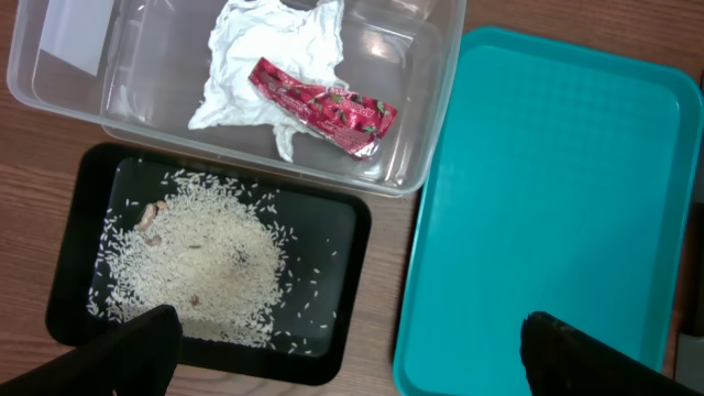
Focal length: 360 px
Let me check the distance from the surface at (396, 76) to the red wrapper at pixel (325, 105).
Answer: 96 mm
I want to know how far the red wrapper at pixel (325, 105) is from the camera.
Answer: 335 mm
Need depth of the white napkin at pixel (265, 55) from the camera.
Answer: 332 mm
